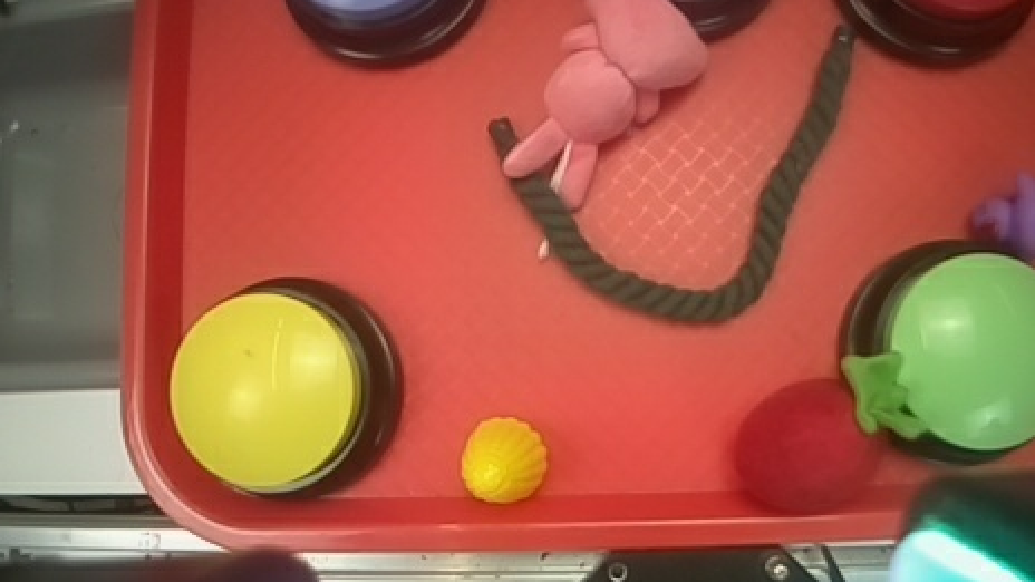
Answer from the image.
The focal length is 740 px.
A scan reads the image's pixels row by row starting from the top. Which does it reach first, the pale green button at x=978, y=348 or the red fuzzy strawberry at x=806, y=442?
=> the pale green button
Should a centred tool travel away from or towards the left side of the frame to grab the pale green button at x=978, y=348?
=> away from
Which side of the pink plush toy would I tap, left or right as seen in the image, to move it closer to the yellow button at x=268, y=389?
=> right
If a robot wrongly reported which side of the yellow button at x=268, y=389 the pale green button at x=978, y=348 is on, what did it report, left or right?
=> left
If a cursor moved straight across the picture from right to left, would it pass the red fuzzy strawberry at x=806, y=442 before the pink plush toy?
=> yes
